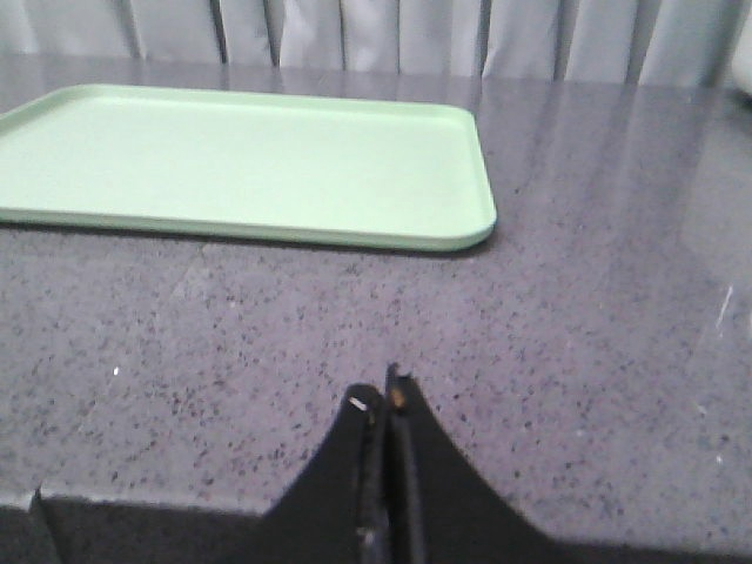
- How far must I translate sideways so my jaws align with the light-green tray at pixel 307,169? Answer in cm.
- left: 5.2 cm
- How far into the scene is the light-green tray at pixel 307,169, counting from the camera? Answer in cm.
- 41.7 cm
